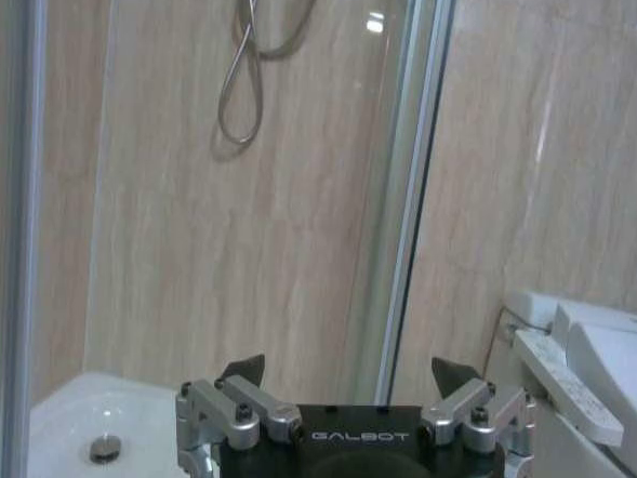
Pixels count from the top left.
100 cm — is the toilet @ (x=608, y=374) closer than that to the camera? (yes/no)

Yes

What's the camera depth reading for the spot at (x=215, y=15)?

99.5 cm, roughly.

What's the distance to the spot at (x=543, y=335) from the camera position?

The spot at (x=543, y=335) sits about 82.5 cm away.

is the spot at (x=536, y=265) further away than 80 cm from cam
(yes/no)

Yes

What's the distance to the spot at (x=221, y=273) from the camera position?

101.5 cm from the camera.

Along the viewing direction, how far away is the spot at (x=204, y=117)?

Its depth is about 100.3 cm.

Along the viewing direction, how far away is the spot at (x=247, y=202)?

It's 101.0 cm away.

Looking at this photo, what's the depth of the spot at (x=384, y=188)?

It's about 101.0 cm away.

